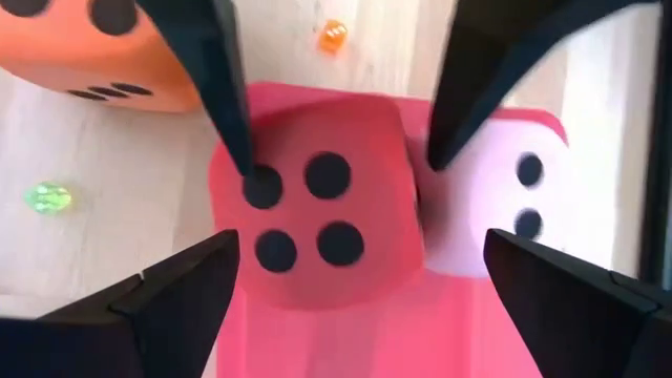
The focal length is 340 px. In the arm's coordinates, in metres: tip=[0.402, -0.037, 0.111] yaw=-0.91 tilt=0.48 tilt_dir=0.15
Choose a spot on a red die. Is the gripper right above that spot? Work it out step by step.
Red die: at (320, 213)
Where the gripper would land: (357, 242)
Offset right in the picture ≈ -0.013 m
Offset up in the picture ≈ 0.010 m
Picture right, in the arm's axes = (cos(yaw), sin(yaw)) = (cos(-0.91), sin(-0.91)) = (0.614, -0.790)
Picture up, in the arm's axes = (-sin(yaw), cos(yaw)) = (0.790, 0.614)
Move = offset right * picture right + offset up * picture up = -0.013 * (0.614, -0.790) + 0.010 * (0.790, 0.614) = (0.000, 0.016) m
Goal = tip + move = (0.402, -0.037) + (0.000, 0.016) = (0.402, -0.021) m
Distance to move = sqrt(0.000^2 + 0.016^2) = 0.016 m
Lined up (within 0.02 m)? 0.016 < 0.02, so yes
